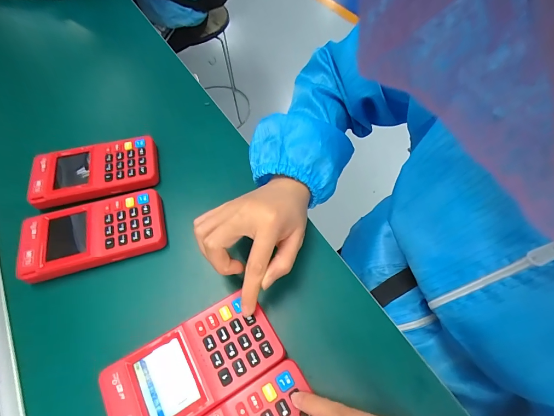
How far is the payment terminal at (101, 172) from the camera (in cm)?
35.8
